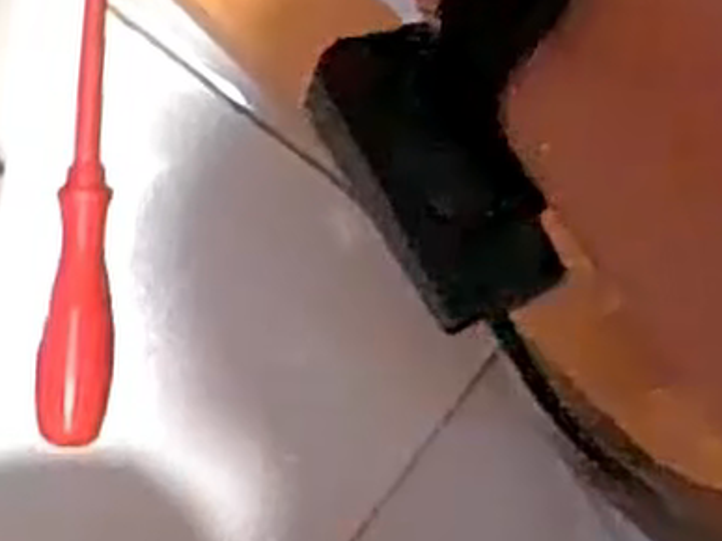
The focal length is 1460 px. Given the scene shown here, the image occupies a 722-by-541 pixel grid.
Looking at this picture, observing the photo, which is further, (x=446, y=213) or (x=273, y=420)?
(x=273, y=420)

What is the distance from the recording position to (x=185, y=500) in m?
0.555

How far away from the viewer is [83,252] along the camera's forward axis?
53.3 cm

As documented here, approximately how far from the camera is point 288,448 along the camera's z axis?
55.6 cm

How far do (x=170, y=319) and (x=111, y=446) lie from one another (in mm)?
53

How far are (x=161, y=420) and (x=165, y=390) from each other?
1.1cm

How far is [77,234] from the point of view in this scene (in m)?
0.530

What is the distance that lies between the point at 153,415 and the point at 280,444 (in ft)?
0.163

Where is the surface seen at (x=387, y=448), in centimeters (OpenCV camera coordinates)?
(1.0, 6.8, 56.3)

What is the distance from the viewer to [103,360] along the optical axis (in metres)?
0.546

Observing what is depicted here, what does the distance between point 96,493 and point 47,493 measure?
0.018 meters

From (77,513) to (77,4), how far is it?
192 millimetres

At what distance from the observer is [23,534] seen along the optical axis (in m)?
0.550

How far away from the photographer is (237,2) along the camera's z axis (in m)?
0.447

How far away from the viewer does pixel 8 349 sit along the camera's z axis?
1.787 feet

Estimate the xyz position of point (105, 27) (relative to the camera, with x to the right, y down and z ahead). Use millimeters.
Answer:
(-95, -90, 535)

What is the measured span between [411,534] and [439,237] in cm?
27.5

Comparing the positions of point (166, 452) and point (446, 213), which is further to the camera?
point (166, 452)

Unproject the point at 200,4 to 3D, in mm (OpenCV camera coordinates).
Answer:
(-50, -82, 448)

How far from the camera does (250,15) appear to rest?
449mm
